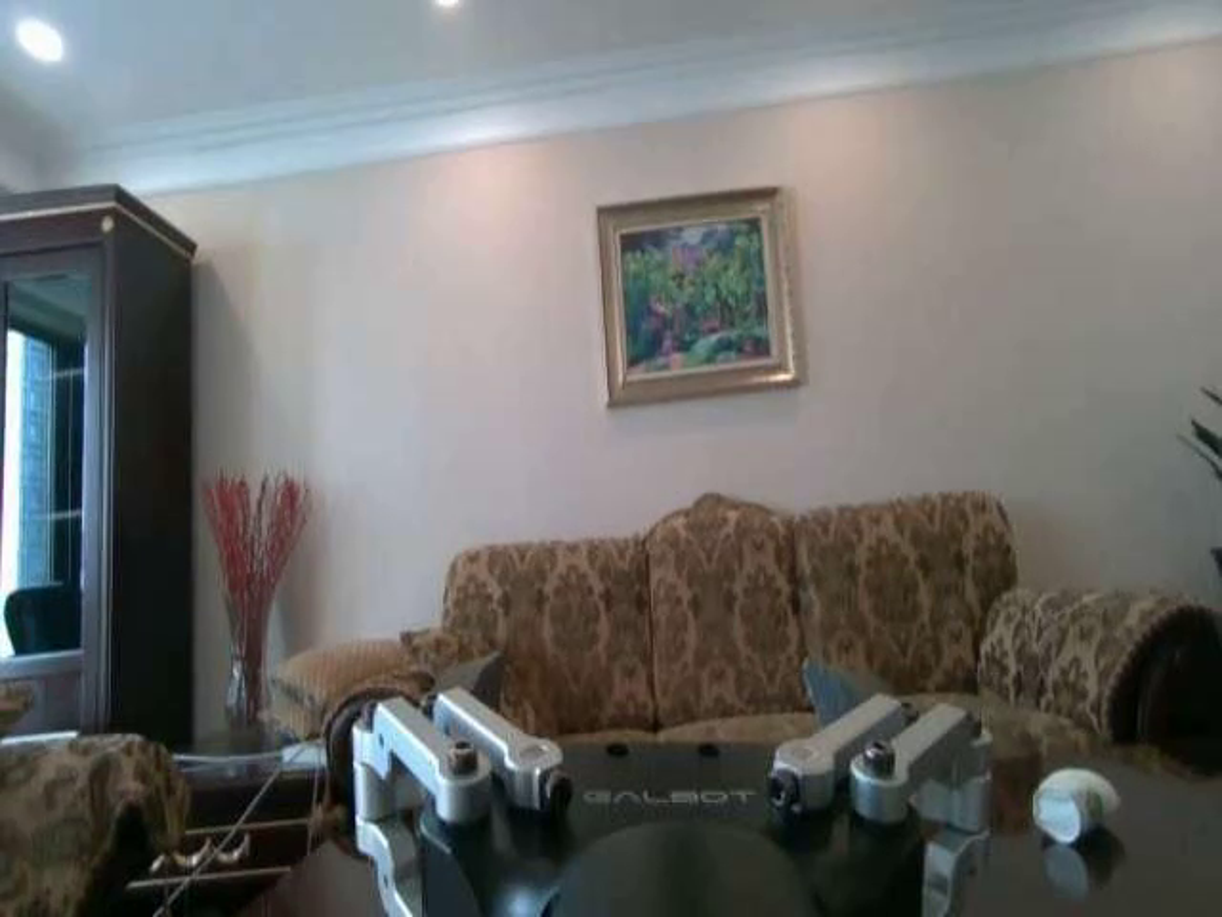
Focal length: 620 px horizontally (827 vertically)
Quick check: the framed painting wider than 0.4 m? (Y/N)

Y.

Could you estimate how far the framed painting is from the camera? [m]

2.66 m.

